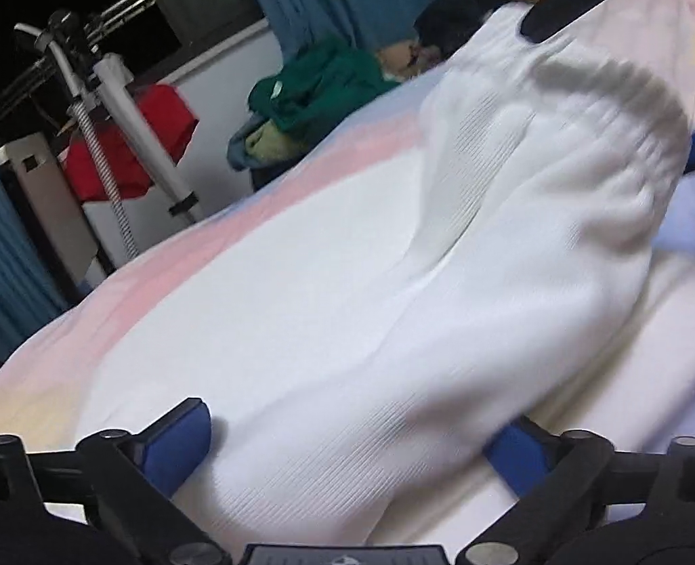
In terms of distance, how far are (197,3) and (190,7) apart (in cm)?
3.1

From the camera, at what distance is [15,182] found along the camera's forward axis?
89.2 cm

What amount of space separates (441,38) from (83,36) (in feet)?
3.40

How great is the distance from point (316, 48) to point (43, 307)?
141.7cm

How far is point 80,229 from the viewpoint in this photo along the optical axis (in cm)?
120.1

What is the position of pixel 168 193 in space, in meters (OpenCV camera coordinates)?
(-0.440, -0.219, 1.178)

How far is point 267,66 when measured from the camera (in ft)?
5.54

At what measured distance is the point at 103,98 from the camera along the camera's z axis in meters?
1.07

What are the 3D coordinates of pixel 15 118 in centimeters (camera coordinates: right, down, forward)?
(-141.0, -70.1, 173.3)

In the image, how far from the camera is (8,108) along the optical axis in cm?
168.8

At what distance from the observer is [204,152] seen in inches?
68.22

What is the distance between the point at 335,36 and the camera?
1625mm

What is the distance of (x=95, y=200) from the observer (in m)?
1.31

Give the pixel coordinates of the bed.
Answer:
(274, 216)

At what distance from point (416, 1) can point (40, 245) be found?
150.7 cm
